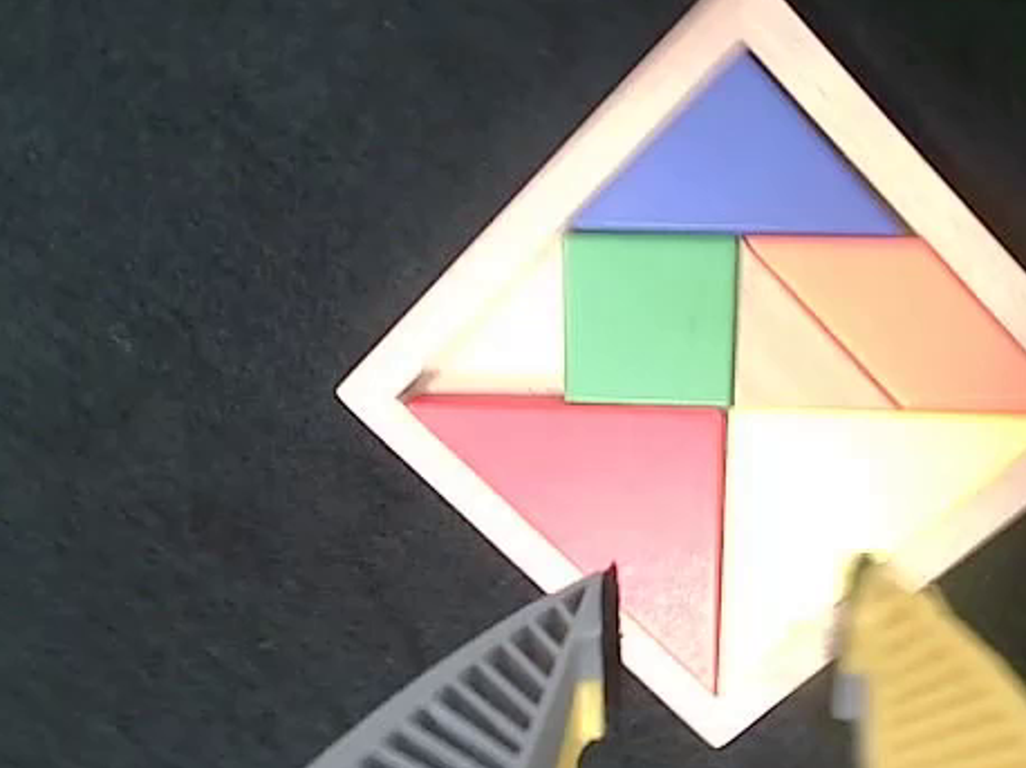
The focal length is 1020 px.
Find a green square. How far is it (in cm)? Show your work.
Location: (648, 316)
Endpoints: (648, 404), (652, 234)
Apparent size = √((652 - 648)² + (404 - 234)²) = 170 px
Real size ≈ 3.6 cm
Distance = focal length · real size / apparent size = 1020 · 3.6 / 170 = 21.6 cm
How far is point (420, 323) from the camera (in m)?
0.215
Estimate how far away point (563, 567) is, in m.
0.230
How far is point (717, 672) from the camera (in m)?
0.237
